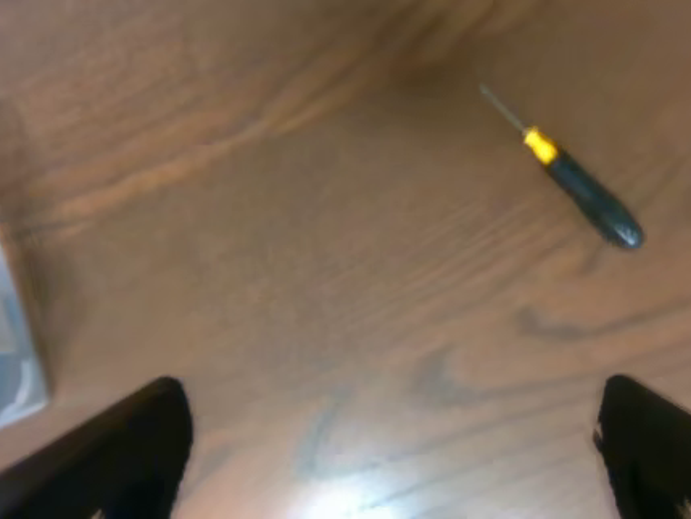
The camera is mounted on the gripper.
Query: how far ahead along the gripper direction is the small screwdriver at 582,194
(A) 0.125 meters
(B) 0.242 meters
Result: B
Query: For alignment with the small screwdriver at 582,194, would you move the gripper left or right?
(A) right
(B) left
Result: A
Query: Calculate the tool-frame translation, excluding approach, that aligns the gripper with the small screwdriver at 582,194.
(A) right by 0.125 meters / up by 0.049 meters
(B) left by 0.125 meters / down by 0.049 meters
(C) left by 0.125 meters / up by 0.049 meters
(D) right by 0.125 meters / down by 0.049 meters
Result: D
